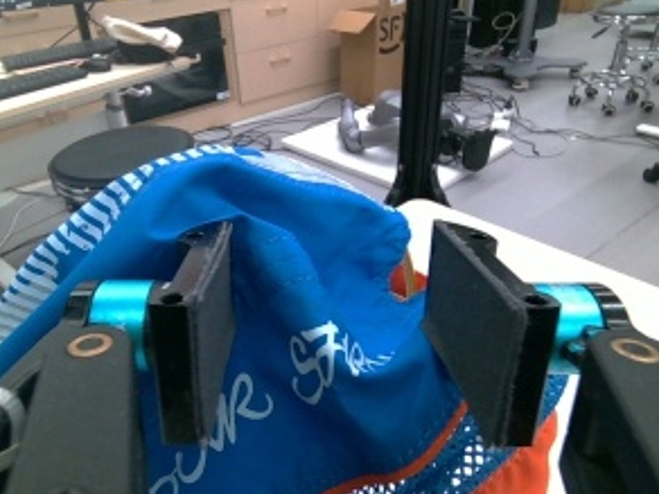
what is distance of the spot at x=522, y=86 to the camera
127.6 in.

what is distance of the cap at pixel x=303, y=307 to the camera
4.3 in.

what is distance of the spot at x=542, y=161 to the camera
90.3 in.

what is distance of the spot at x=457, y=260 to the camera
3.7 in.

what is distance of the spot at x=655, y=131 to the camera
96.3 in.

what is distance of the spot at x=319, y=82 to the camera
123.0 in.

